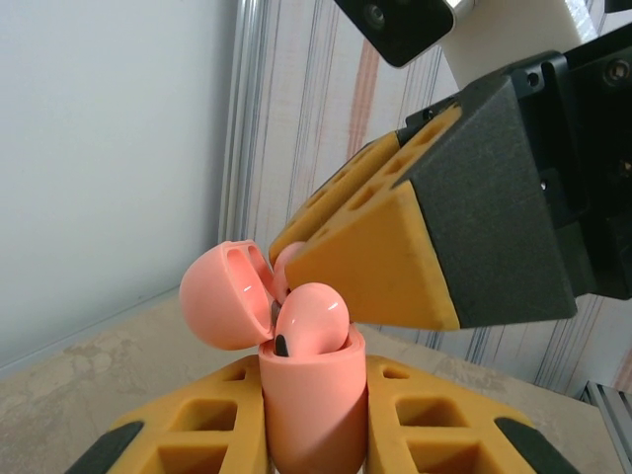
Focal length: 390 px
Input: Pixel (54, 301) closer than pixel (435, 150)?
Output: nope
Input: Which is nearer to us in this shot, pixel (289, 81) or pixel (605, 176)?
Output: pixel (605, 176)
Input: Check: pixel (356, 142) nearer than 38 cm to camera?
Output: nope
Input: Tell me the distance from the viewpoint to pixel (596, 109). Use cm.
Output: 9.5 cm
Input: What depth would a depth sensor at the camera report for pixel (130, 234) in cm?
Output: 70.6 cm
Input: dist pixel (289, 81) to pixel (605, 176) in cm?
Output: 71.9 cm
